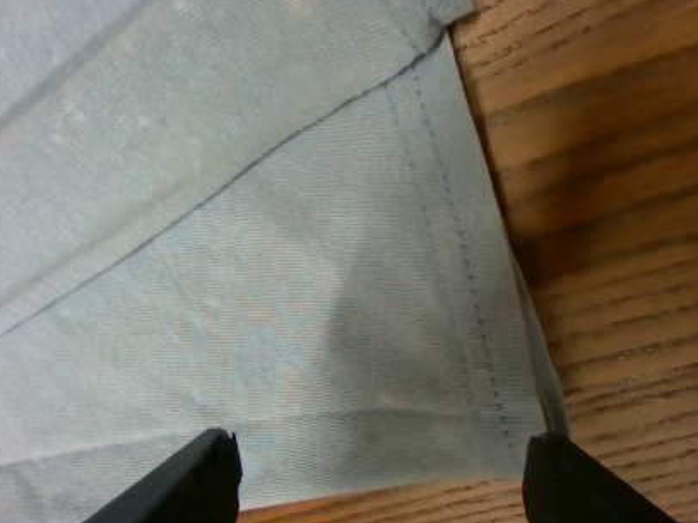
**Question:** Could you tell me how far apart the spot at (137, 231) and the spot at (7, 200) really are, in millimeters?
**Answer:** 41

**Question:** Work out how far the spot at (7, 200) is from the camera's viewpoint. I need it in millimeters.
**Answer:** 158

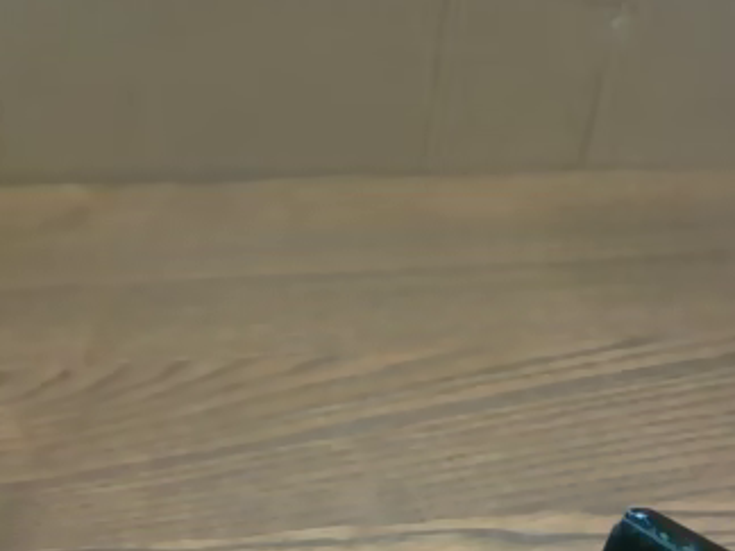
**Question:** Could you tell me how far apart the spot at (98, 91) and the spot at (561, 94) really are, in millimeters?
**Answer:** 379

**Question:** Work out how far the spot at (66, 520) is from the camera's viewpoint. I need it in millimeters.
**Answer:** 291

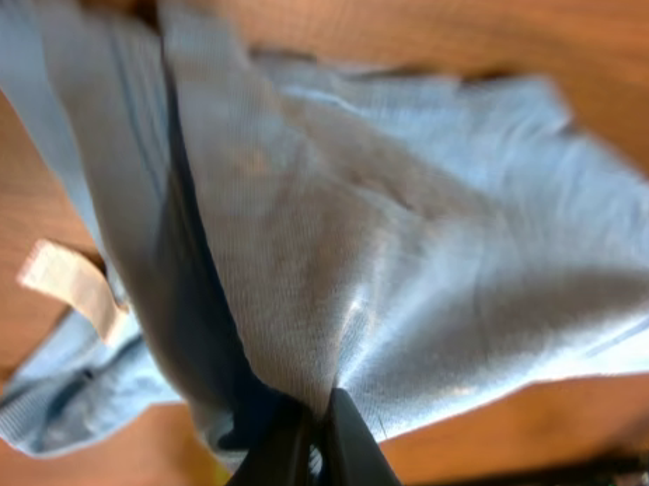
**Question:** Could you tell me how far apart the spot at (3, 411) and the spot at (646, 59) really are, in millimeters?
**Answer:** 345

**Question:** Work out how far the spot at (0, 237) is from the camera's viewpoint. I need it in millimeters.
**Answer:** 175

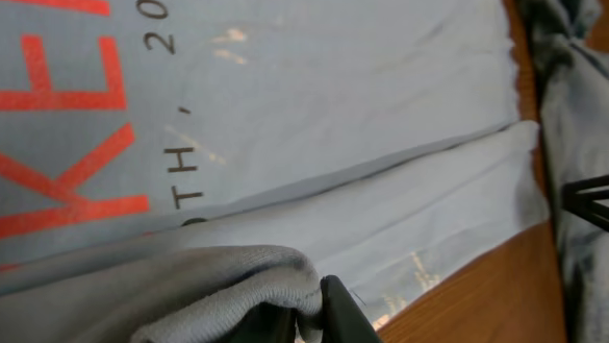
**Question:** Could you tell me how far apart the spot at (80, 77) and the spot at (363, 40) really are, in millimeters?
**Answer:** 189

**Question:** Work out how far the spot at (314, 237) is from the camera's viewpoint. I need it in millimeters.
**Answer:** 212

